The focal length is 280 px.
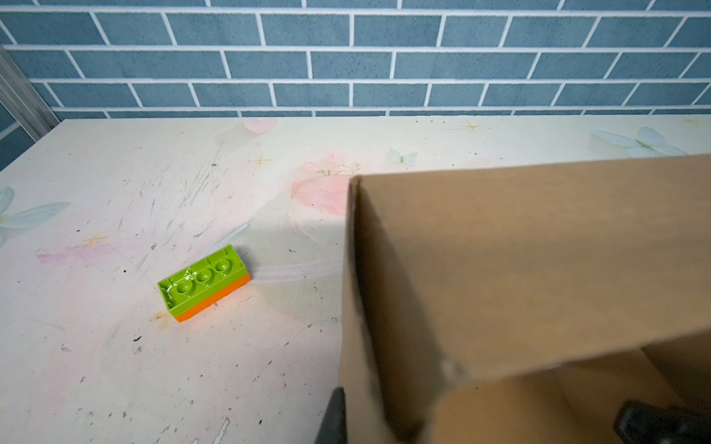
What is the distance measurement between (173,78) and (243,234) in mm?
307

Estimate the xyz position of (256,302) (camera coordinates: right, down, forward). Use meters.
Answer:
(-0.090, 0.069, 0.245)

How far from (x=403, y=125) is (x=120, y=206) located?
0.40 meters

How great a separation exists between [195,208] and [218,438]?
23.2 centimetres

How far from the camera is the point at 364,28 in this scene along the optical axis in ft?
1.33

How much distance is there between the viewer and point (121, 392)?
0.19 m

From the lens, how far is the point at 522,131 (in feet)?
1.49

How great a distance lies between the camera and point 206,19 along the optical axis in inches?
15.38

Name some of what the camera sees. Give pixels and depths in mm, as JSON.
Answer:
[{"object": "orange underside", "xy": [215, 298], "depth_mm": 240}]

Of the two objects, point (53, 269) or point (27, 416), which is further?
point (53, 269)

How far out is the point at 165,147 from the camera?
0.41 metres

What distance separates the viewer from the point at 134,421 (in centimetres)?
18.3

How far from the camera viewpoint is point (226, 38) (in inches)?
16.04

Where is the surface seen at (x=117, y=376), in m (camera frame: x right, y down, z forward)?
(-0.181, 0.109, 0.202)

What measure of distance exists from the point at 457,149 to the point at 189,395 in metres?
0.41

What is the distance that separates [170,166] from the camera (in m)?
0.38

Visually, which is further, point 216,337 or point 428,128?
point 428,128

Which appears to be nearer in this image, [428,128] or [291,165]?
[291,165]
